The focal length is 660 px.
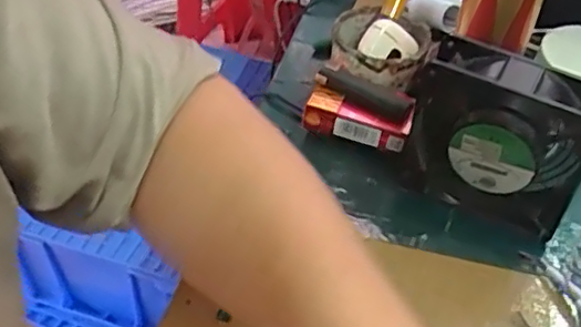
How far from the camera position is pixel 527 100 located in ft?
1.291

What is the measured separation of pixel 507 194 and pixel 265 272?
0.714ft

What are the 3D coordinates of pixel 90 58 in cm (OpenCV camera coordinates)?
(-9.2, -4.9, 31.6)

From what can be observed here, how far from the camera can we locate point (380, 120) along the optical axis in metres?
0.501

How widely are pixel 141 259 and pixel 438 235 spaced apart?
0.429 meters

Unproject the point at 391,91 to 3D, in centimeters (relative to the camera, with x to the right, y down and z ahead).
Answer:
(8.1, -5.8, 52.5)

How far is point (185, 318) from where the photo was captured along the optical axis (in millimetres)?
421

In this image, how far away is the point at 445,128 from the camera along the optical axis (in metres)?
0.471

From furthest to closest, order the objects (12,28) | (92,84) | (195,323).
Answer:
(195,323)
(92,84)
(12,28)

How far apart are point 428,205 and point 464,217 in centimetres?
2.9

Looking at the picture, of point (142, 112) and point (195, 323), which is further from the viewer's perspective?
point (195, 323)

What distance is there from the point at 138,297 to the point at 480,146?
0.585 m

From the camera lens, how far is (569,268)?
44.5 cm

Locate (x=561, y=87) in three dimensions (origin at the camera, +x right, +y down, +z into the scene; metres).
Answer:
(0.175, -0.050, 0.412)

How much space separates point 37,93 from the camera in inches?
11.68

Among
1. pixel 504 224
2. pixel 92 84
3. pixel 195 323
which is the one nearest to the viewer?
pixel 92 84

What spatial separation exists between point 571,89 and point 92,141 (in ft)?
0.948

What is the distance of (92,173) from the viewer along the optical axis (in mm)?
344

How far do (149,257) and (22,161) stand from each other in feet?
1.656

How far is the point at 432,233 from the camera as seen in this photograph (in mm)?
502

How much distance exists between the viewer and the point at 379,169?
0.506m

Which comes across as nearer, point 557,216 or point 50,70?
point 50,70

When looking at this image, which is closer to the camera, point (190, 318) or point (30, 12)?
point (30, 12)
